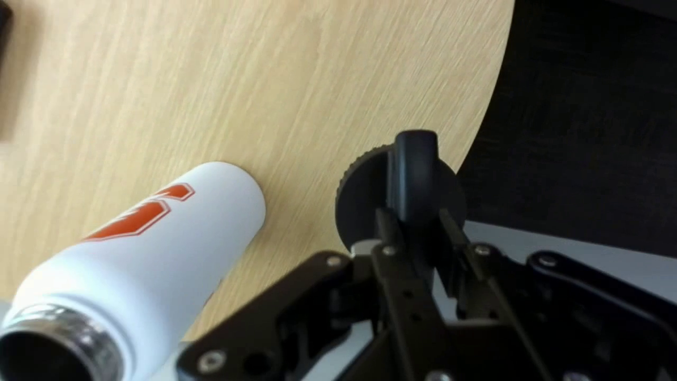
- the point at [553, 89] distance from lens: 1038 millimeters
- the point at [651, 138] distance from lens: 1056 millimeters
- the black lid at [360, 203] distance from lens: 215 millimeters
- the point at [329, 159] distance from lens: 376 millimeters
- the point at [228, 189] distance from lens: 347 millimeters
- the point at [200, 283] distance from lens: 260 millimeters
